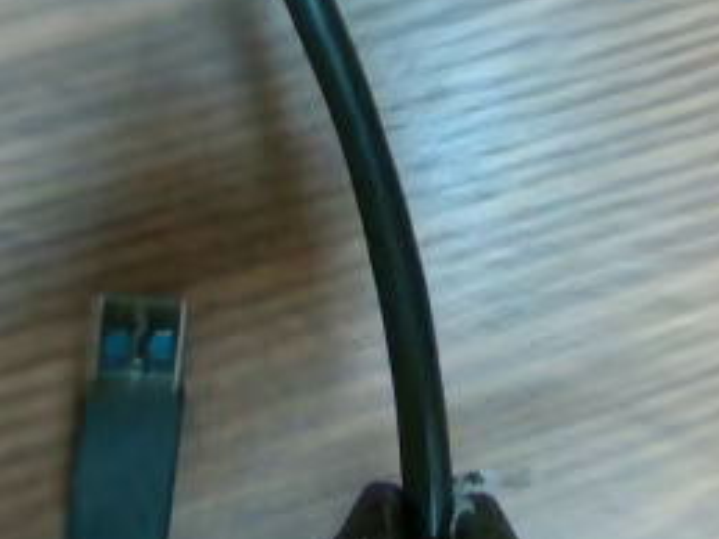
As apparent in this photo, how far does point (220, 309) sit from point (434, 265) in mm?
33

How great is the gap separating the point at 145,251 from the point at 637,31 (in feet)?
0.270

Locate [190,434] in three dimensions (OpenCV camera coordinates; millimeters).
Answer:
(-25, 24, 139)

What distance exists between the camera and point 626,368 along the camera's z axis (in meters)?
0.142

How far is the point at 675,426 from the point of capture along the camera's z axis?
5.68 inches

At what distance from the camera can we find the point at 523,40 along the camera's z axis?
136 millimetres

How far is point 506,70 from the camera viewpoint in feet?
0.447

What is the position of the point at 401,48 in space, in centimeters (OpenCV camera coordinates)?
(0.6, -3.3, 13.5)

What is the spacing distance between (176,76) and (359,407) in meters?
0.056

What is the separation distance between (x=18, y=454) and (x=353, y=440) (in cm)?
4.9

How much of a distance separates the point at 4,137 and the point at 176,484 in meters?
0.056

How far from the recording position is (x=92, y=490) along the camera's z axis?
0.442 ft

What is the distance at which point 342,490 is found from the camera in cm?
14.1

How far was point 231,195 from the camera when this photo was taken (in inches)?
5.34

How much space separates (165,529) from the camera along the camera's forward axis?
137mm

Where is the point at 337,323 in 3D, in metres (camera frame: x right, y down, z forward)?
(-0.003, 0.008, 0.138)

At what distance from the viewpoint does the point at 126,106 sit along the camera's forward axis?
13.3cm
